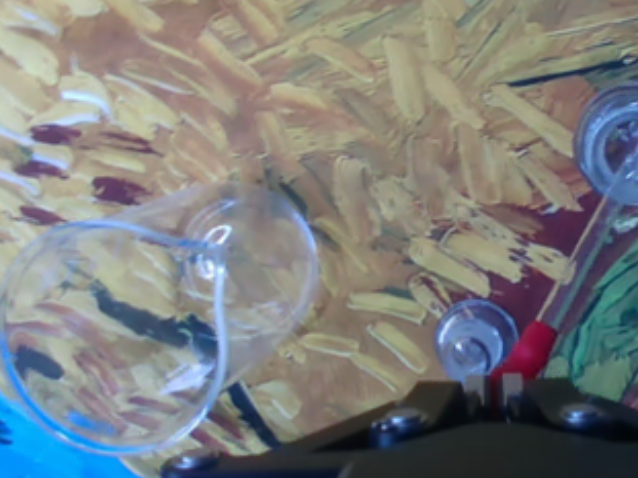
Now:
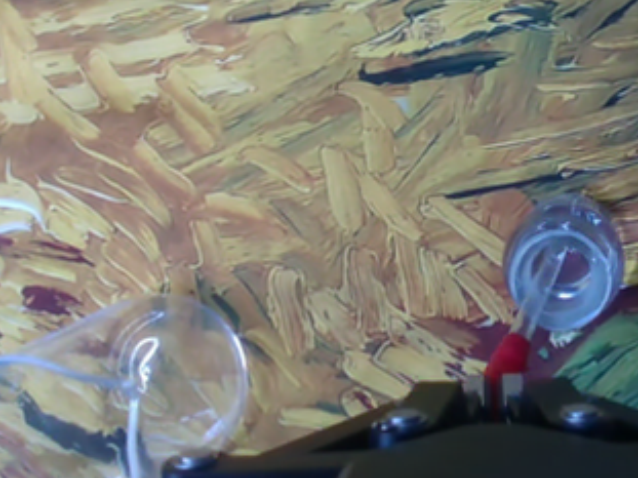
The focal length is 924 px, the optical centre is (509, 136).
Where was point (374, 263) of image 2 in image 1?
[438, 152]
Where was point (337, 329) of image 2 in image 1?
[403, 216]
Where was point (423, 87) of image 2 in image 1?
out of view
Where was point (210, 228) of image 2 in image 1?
[276, 119]
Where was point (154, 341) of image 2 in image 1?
[225, 229]
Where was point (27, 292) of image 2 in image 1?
[97, 183]
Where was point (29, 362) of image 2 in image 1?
[99, 250]
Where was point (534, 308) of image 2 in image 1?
[603, 183]
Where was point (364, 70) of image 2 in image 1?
out of view
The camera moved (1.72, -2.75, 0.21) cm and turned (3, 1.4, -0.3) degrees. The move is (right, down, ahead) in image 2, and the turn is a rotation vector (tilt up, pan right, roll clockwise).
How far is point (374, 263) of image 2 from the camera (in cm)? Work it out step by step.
Match in image 1: (438, 152)
Lens distortion: small
Without the rotation = (438, 152) rotated by (-3, -1.4, 0.3) degrees = (415, 200)
Parallax in y = 200 - 263 = -63 px
Pixels from centre = 200 - 136 = 64 px
Depth = (focal length × move down - pixels from centre × move ahead) / parallax = (924 × (-2.75) - 64 × 0.21) / (-63) = (-2541 - 13.44) / (-63) = -2554.44 / (-63) = 40.5 cm
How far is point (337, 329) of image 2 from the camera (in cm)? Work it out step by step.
Match in image 1: (403, 216)
Lens distortion: small
Without the rotation = (403, 216) rotated by (-3, -1.4, 0.3) degrees = (379, 265)
Parallax in y = 265 - 329 = -64 px
Pixels from centre = 265 - 136 = 129 px
Depth = (focal length × move down - pixels from centre × move ahead) / parallax = (924 × (-2.75) - 129 × 0.21) / (-64) = (-2541 - 27.09) / (-64) = -2568.09 / (-64) = 40.1 cm
